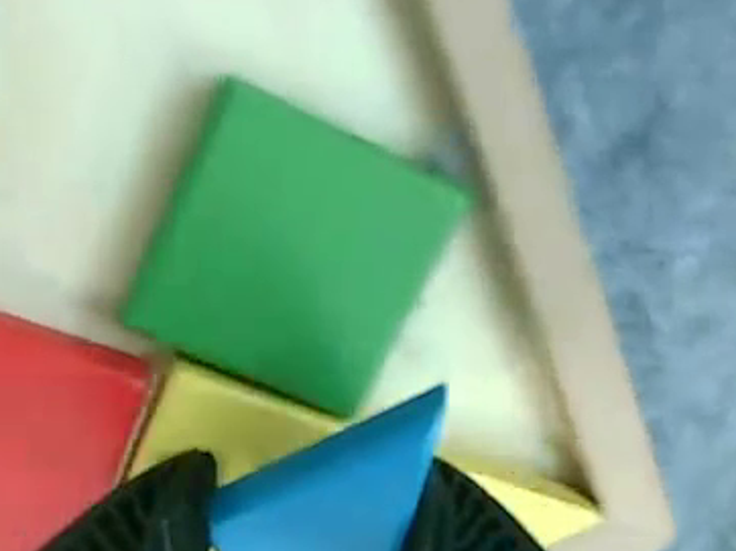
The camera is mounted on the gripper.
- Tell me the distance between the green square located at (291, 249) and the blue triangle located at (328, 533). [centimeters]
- 3.6 cm
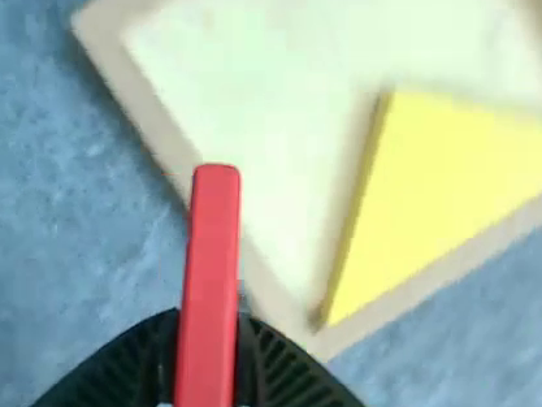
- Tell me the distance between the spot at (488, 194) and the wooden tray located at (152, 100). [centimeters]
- 9.8 cm
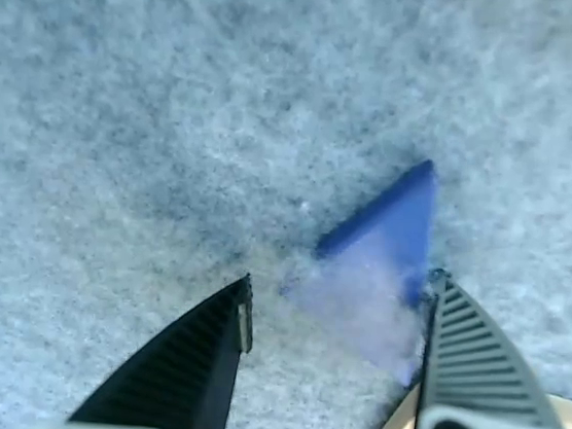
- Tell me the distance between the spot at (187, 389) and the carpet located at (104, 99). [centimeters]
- 5.9 cm
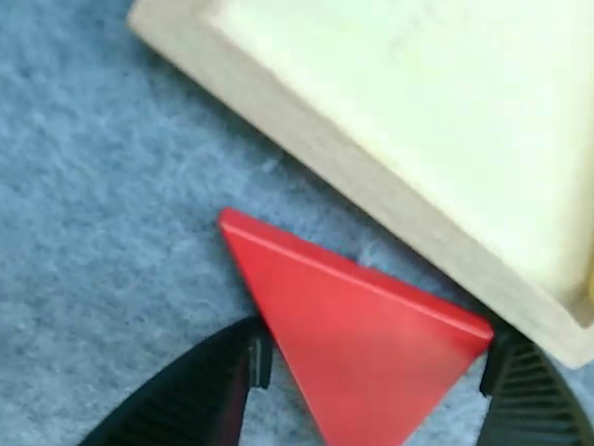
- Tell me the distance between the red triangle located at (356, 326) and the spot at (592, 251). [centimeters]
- 5.3 cm
